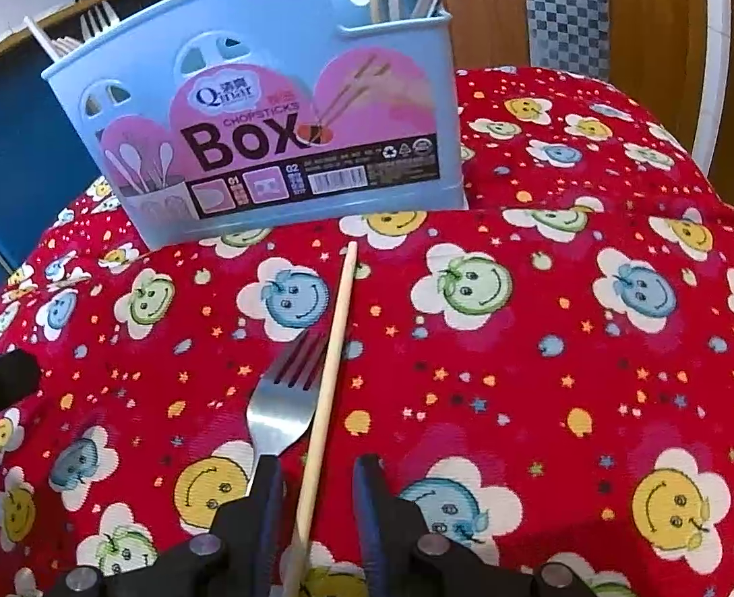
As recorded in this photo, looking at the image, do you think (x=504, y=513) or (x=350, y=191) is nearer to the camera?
(x=504, y=513)

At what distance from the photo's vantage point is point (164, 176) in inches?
7.26

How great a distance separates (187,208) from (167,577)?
18.3cm

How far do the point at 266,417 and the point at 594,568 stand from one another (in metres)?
0.114

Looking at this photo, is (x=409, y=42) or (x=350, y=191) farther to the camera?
(x=350, y=191)

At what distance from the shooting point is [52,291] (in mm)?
217

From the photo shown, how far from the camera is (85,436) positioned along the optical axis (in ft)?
0.465

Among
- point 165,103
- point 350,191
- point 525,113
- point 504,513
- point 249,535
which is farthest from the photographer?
point 525,113

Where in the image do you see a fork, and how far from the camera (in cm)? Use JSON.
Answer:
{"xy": [282, 407], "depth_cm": 13.3}

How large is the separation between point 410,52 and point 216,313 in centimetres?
13.8

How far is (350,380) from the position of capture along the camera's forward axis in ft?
0.471

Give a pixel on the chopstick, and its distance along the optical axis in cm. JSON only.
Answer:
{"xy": [317, 434], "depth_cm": 12.3}

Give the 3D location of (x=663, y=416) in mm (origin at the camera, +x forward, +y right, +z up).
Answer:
(108, 100, -33)

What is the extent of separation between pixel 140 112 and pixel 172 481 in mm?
161

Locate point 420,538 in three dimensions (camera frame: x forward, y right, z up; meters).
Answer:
(0.075, 0.012, -0.049)

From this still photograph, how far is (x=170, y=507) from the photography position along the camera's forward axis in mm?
115

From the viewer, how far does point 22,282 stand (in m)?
0.270

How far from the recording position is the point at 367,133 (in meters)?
0.173

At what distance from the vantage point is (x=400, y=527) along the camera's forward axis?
0.081 meters
